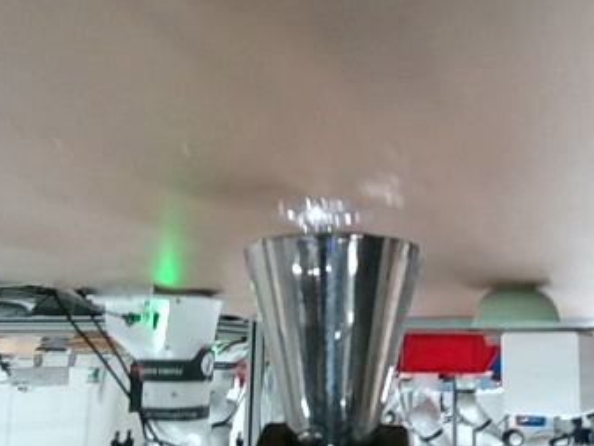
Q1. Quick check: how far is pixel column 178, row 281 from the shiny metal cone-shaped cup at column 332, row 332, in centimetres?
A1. 89.9 centimeters

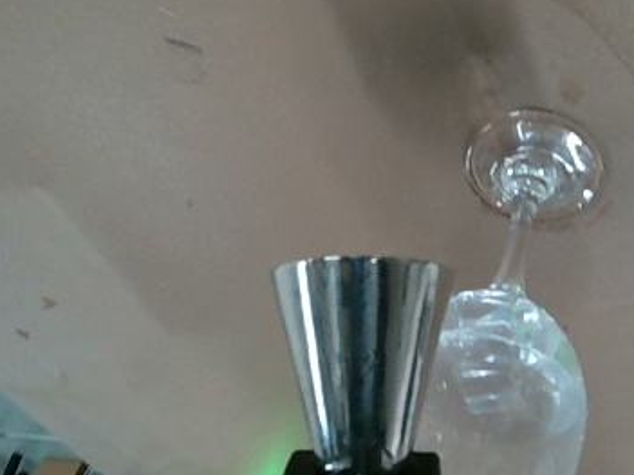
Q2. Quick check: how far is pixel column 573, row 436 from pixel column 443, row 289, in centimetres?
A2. 13.7 centimeters

